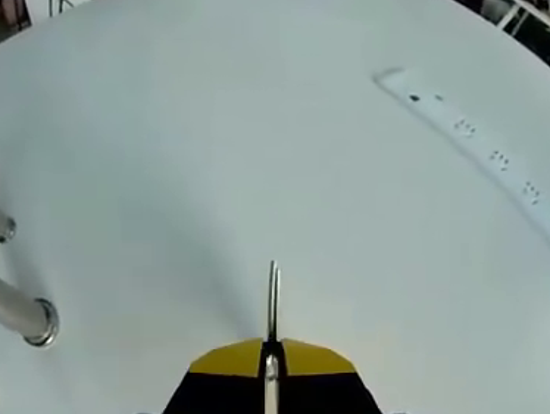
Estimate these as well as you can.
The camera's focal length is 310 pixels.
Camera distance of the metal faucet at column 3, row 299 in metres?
0.086
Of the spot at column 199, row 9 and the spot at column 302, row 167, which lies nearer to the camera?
spot at column 302, row 167
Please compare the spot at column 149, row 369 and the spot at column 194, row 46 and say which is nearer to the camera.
spot at column 149, row 369
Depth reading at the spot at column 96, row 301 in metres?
0.134
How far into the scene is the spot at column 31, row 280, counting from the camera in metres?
0.132
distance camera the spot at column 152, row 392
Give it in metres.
0.114
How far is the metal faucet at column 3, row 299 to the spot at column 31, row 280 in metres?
0.053
